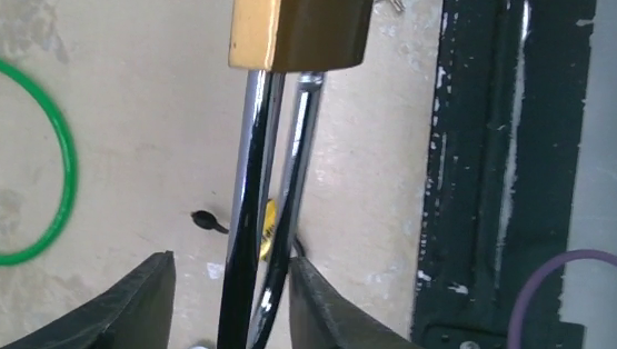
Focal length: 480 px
**Please report the distance between the lens and point (160, 92).**
0.457 metres

**Find the distance between point (160, 92) and point (62, 337).**
0.408 metres

**What's the length of the vector from point (406, 275) to point (212, 141)?**
0.212 metres

**Need the closer of point (406, 275) and point (62, 337) to the camera.**
point (62, 337)

**distance from camera to point (371, 122)?**
0.428 metres

**How far away from the viewer does point (80, 70) sit?**
0.472 metres

